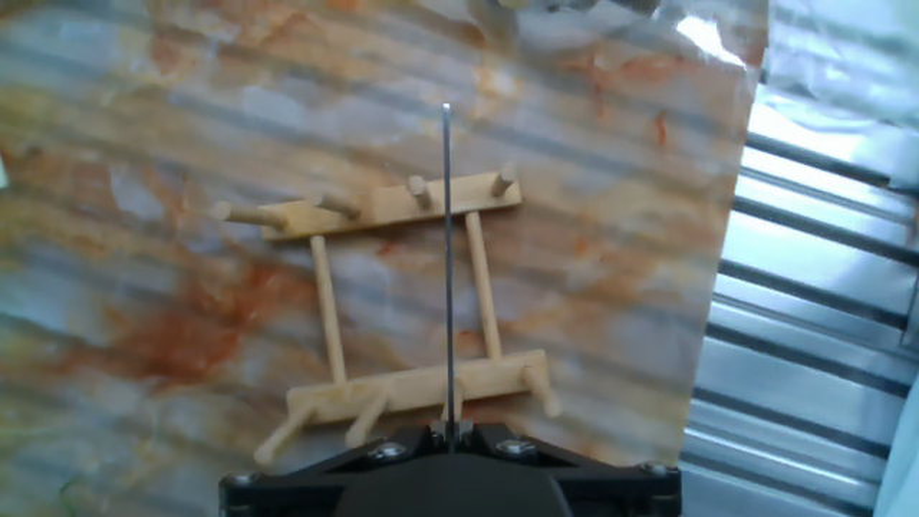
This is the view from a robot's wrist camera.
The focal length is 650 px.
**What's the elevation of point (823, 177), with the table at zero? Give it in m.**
0.000

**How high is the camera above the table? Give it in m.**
0.392

